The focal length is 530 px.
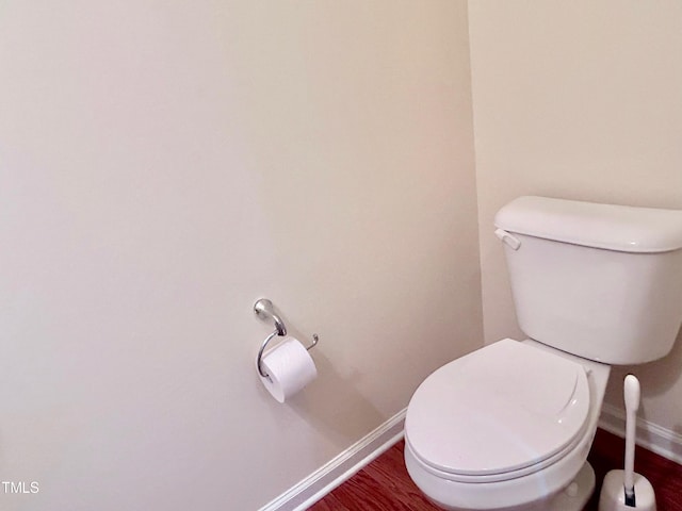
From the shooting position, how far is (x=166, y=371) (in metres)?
1.17

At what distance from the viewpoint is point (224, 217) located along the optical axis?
3.85 ft

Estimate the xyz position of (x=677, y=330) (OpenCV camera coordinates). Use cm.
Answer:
(82, 18, 128)

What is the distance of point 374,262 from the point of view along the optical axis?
148 centimetres

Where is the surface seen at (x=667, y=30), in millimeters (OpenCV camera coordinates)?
(714, -493, 1154)

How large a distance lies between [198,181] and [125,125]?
7.2 inches

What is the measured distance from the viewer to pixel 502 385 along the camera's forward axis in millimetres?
1211

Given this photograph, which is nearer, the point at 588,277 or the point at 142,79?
the point at 142,79

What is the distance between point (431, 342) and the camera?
1.71 m

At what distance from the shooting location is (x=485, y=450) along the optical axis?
1037 millimetres

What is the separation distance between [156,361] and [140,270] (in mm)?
208

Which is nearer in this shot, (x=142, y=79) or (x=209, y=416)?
(x=142, y=79)

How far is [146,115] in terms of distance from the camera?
1.03 m

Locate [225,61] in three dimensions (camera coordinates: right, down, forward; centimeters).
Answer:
(-24, -41, 110)

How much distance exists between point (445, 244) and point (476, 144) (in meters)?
0.32

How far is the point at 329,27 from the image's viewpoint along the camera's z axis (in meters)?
1.25

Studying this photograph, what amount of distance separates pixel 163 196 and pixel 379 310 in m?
0.72

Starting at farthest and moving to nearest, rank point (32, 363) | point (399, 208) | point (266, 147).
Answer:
point (399, 208) → point (266, 147) → point (32, 363)

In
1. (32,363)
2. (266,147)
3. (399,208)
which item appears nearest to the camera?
(32,363)

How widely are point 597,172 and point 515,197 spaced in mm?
250

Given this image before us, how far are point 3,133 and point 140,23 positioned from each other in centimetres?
32

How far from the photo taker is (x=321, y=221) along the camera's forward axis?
134cm

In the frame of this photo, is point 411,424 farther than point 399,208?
No
